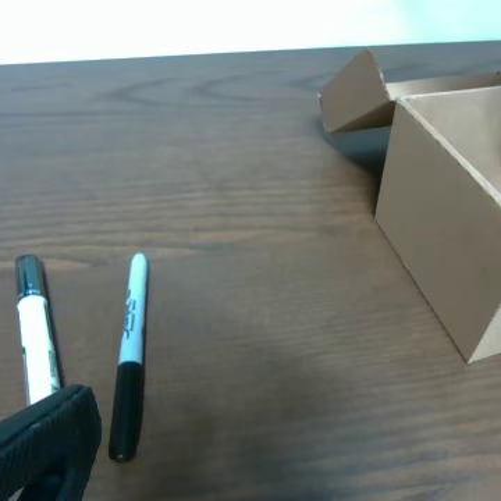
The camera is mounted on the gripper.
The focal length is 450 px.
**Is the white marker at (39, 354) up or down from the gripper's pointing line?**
Down

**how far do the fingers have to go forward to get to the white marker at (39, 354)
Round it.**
Around 0.12 m

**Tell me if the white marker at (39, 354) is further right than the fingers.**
No

